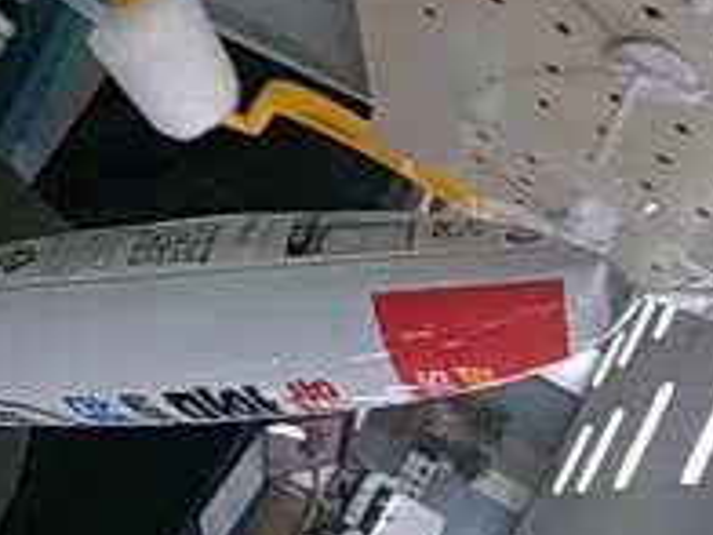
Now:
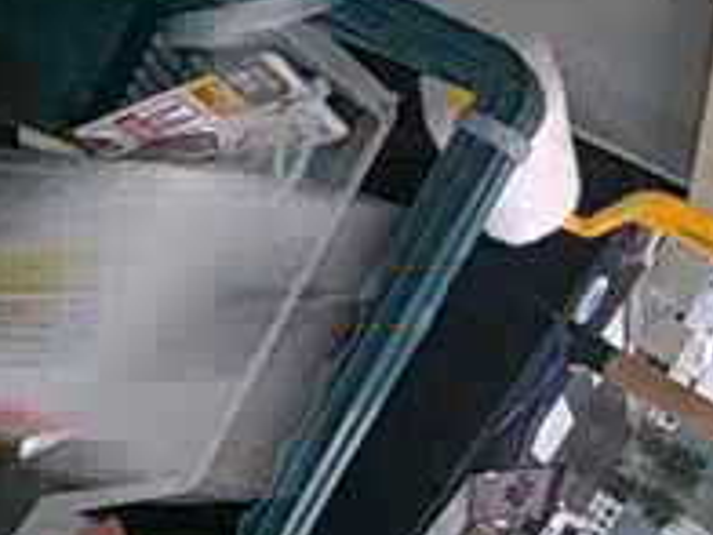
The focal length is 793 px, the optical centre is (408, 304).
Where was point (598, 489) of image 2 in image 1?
[411, 450]
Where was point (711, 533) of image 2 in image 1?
[515, 481]
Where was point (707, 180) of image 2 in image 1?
[384, 97]
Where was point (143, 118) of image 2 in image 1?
out of view
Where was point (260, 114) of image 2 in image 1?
out of view
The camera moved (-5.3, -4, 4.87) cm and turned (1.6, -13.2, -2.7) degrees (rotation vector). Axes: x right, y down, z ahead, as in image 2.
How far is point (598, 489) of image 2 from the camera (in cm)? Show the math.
Same point in image 1: (411, 450)
Lens distortion: small
Without the rotation = (411, 450) rotated by (-1.6, 13.2, 2.7) degrees = (590, 482)
Disparity in x = 590 - 598 = -8 px, too small to triangulate
Depth ≈ 494.5 cm
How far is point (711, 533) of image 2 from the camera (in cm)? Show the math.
Same point in image 1: (515, 481)
Lens distortion: small
Without the rotation = (515, 481) rotated by (-1.6, 13.2, 2.7) degrees = (702, 525)
Disparity in x = 702 - 711 = -9 px, too small to triangulate
Depth ≈ 467.1 cm
